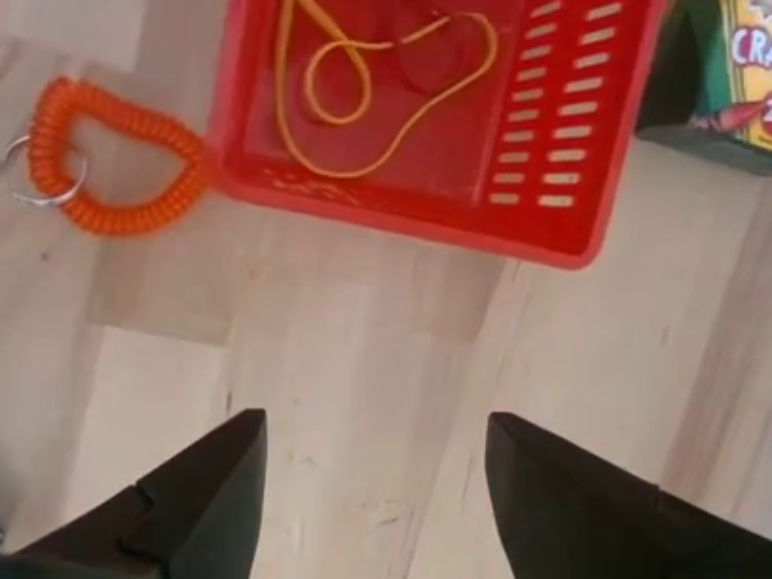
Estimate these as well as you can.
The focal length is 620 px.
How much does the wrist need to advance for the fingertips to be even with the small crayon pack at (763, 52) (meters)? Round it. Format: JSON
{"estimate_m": 0.14}

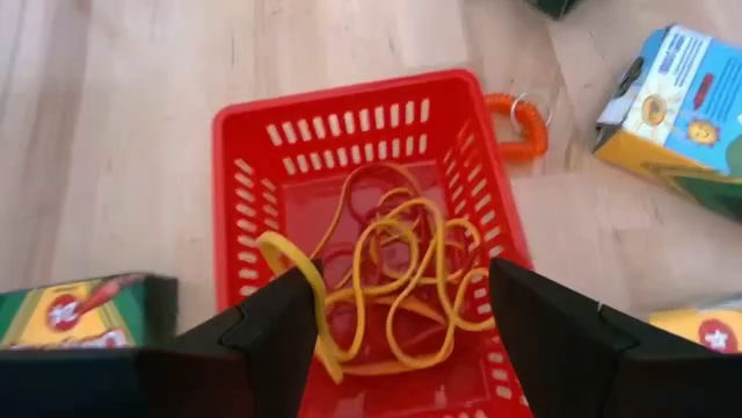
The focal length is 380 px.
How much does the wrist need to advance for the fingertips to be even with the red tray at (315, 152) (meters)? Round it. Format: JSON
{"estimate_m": 0.09}

